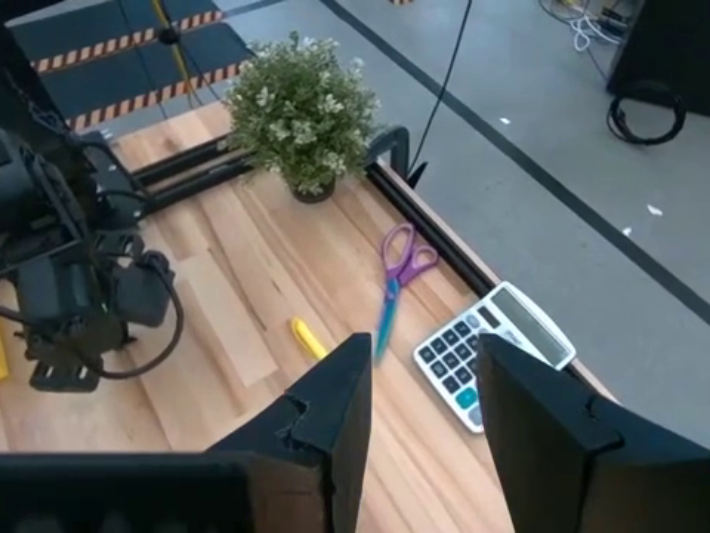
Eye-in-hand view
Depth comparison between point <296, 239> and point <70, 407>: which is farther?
point <296, 239>
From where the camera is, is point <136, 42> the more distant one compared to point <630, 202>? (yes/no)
yes
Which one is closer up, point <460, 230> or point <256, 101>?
point <256, 101>
